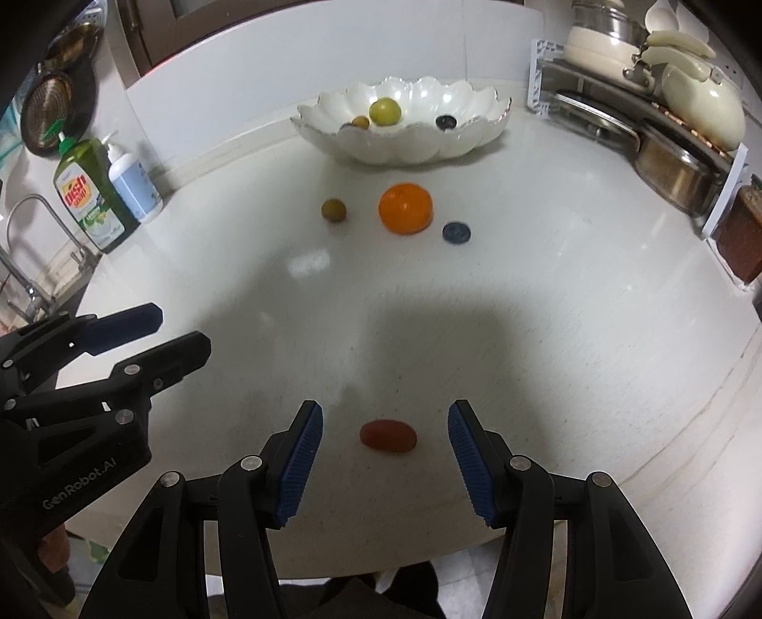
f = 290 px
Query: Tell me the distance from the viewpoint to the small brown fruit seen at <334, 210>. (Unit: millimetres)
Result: 248 mm.
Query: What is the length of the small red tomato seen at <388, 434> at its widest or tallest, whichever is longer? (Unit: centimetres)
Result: 3.1 cm.
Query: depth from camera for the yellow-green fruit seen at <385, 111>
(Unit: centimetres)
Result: 34.5 cm.
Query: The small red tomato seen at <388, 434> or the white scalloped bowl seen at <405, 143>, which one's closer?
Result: The small red tomato.
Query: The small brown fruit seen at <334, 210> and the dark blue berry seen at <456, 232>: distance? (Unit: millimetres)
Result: 111 mm.
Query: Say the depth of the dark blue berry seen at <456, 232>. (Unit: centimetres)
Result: 22.0 cm.
